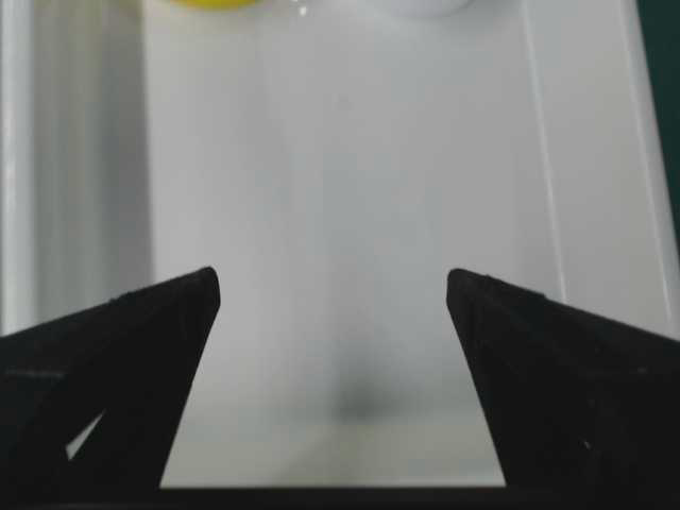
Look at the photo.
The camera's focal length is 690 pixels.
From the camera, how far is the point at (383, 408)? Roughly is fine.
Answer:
249 mm
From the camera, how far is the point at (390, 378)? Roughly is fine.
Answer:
252 mm
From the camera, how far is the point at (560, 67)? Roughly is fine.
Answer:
284 mm
